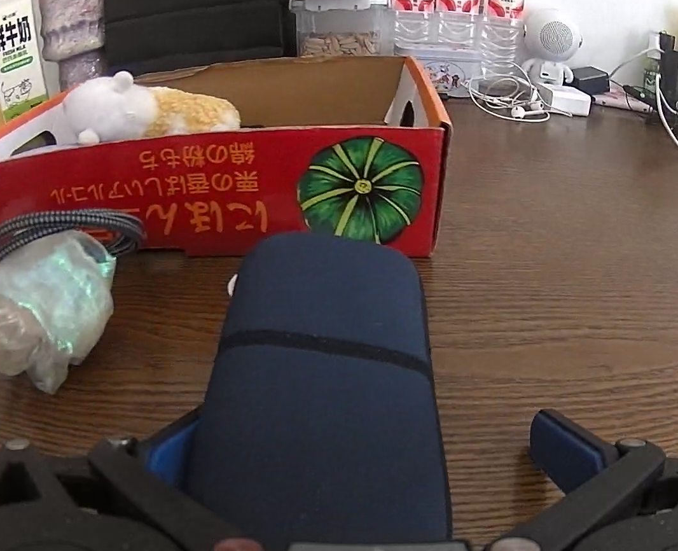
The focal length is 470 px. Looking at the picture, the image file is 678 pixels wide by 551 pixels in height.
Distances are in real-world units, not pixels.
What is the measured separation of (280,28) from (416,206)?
0.427 m

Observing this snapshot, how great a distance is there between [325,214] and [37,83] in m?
0.586

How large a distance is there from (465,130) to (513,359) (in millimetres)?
311

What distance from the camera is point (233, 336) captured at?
0.140 metres

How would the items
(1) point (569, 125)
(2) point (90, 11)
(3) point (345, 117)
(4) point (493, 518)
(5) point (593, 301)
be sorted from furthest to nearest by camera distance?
(2) point (90, 11), (1) point (569, 125), (3) point (345, 117), (5) point (593, 301), (4) point (493, 518)

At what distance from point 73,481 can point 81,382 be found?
11.6 cm

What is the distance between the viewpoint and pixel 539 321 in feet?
0.660

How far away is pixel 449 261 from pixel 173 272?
5.70 inches

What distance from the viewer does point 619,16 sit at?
0.558m

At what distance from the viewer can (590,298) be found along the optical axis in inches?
8.41

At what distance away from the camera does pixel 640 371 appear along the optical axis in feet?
0.560

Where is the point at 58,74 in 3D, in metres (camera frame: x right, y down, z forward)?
(-0.432, -0.309, 0.583)

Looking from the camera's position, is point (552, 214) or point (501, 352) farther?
point (552, 214)

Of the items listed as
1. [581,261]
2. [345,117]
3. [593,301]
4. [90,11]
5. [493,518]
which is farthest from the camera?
[90,11]

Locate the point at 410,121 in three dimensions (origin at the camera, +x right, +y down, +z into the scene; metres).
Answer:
(0.047, -0.105, 0.310)

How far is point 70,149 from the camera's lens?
0.209 meters

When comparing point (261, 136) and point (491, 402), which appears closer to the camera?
point (491, 402)

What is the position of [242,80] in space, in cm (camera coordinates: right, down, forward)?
(-9.1, -17.9, 40.5)

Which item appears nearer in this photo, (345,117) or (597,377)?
(597,377)

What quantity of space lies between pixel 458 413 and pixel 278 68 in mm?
349

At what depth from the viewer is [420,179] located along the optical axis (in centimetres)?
21.6

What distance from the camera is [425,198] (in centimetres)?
22.1

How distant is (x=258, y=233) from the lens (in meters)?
0.238
